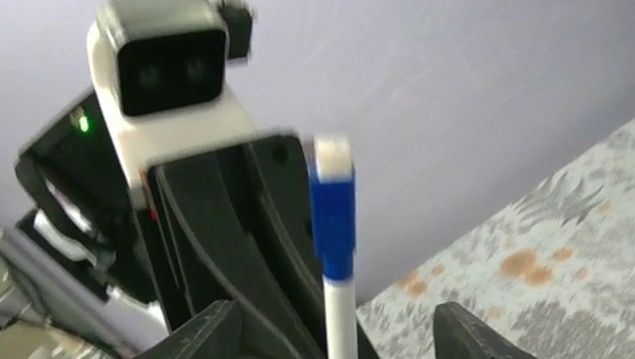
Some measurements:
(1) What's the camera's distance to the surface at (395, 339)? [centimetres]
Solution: 71.1 cm
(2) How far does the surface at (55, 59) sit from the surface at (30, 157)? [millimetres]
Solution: 475 mm
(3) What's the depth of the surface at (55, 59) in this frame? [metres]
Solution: 0.708 m
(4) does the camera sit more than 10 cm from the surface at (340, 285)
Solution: yes
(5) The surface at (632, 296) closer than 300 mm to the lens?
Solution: no
